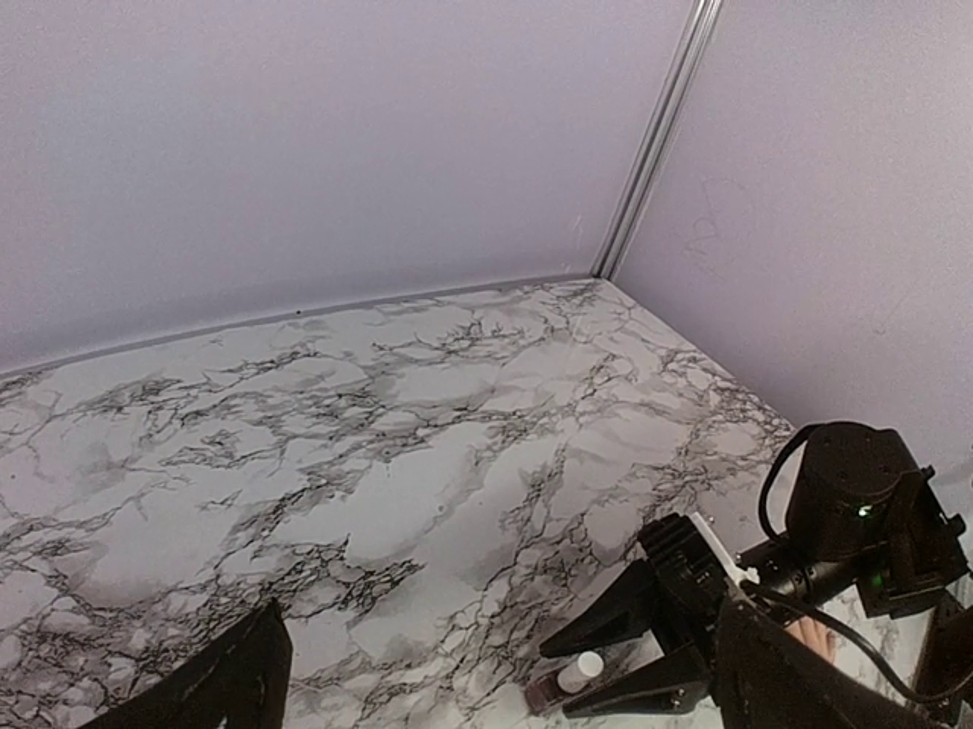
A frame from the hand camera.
Q: Is moving up or moving down in the wrist cam view what aims the gripper at the bottle seen at (555, 687)?
Options: down | up
A: down
Q: Camera-to-bottle seen at (555, 687) range?
Options: 26.1 centimeters | 12.1 centimeters | 17.8 centimeters
A: 26.1 centimeters
Q: L/R offset to the bottle seen at (555, 687) from the tips?
Options: right by 3.4 centimeters | left by 3.4 centimeters
A: right by 3.4 centimeters
